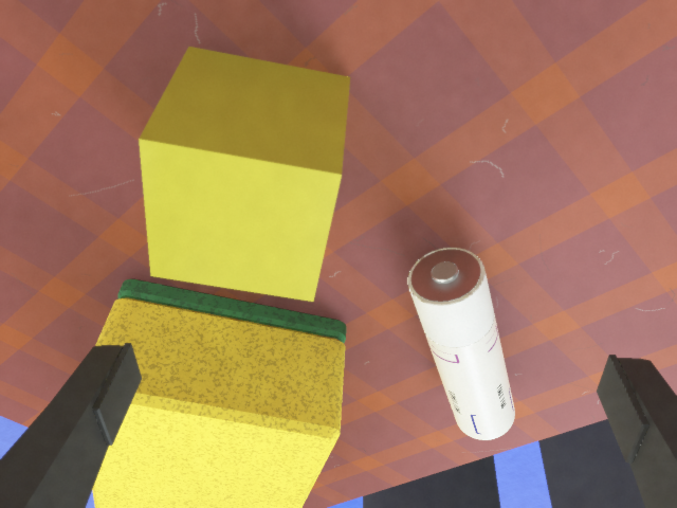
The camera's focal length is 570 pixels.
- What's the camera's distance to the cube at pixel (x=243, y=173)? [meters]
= 0.090
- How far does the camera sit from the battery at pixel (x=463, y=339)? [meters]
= 0.138
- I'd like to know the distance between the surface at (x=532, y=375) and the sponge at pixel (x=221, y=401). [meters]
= 0.097
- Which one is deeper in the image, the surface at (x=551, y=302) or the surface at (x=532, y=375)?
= surface at (x=532, y=375)
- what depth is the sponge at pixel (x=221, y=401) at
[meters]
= 0.137
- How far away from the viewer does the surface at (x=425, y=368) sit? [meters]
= 0.179
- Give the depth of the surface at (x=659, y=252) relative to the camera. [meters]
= 0.139
